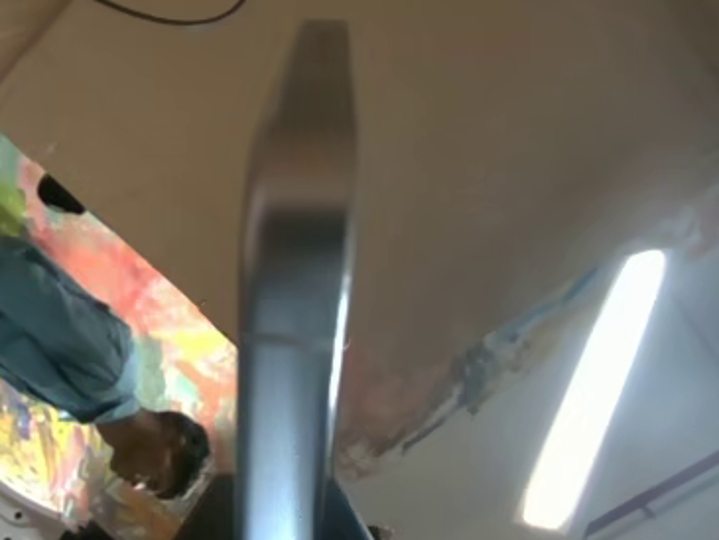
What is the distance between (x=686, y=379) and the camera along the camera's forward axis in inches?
96.72

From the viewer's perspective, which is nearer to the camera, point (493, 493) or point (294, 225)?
point (294, 225)

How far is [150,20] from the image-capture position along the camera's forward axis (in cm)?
80.3

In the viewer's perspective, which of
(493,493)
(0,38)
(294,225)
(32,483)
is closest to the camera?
(294,225)

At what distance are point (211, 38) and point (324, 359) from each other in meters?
0.842

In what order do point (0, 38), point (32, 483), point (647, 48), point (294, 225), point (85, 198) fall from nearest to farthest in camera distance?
point (294, 225) → point (0, 38) → point (647, 48) → point (85, 198) → point (32, 483)

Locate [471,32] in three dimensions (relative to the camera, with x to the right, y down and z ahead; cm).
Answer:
(13.7, -29.7, 82.5)

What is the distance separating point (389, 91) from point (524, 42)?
176 mm

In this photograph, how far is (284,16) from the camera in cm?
80.8

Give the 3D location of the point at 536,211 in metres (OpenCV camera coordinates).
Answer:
(0.245, -0.081, 0.935)

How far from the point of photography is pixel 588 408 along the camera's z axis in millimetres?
2228

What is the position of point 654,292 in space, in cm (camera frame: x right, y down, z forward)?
(104.6, 8.2, 242.9)

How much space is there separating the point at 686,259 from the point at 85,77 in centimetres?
229.1

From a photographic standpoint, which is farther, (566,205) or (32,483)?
(32,483)

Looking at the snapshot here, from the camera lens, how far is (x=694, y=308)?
2.477 metres

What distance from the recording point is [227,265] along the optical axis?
3.164 feet

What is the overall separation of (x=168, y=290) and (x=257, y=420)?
263.0 cm

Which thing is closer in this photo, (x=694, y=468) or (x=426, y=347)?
(x=426, y=347)

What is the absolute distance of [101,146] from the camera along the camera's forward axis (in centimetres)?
87.6

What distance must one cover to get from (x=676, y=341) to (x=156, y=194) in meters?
2.156

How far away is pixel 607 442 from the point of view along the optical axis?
234.5cm

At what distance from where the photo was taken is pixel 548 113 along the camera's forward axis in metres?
0.874

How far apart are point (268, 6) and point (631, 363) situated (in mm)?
1944
